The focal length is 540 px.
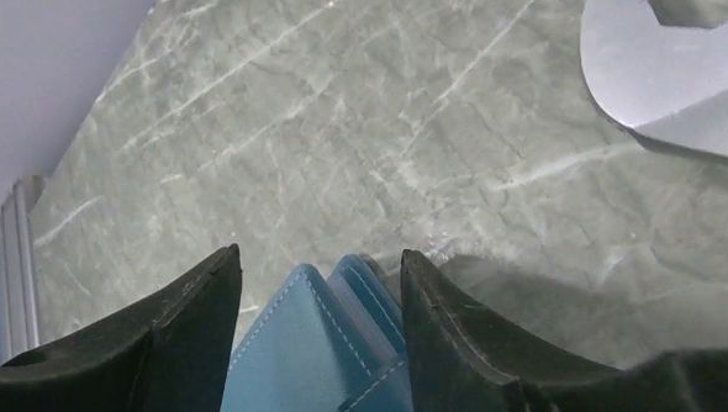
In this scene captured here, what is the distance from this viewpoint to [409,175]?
0.163 meters

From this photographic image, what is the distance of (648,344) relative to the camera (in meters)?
0.117

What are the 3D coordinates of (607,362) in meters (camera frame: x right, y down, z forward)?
(0.054, 0.034, 0.122)

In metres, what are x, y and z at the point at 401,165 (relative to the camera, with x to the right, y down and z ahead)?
(0.011, -0.012, 0.165)

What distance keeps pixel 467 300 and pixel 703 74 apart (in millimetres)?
65

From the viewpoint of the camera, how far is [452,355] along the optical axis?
0.079 meters

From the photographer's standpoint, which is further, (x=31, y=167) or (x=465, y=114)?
(x=31, y=167)

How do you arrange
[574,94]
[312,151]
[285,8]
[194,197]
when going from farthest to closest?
[194,197] → [285,8] → [312,151] → [574,94]

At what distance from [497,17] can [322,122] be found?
0.070 m

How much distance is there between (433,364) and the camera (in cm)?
9.2

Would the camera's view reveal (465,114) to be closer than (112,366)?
No

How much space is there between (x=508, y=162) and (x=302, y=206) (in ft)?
0.256

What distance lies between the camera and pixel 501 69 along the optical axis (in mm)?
147

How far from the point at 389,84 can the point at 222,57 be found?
101 mm

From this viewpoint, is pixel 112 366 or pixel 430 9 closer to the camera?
pixel 112 366

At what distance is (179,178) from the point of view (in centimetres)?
24.9

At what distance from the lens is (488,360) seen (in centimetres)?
7.4

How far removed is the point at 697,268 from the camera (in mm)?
113

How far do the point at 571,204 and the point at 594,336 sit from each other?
1.21 inches

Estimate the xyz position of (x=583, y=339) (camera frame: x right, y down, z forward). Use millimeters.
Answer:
(50, 31, 125)

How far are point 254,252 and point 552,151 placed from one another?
0.117 meters

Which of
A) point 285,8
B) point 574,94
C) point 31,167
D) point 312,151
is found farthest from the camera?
point 31,167

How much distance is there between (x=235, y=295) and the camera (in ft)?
0.442
